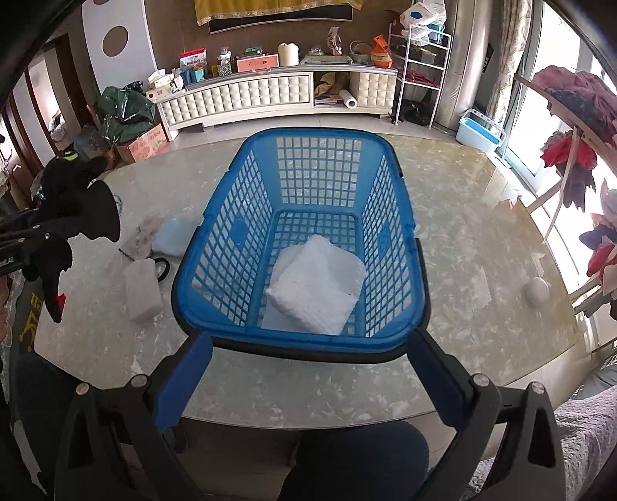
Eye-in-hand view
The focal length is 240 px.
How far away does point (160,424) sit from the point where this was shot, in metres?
That's 0.050 metres.
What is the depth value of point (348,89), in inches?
58.5 inches.
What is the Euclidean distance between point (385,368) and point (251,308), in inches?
About 6.9 inches apart.
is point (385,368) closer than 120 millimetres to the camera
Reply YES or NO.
NO
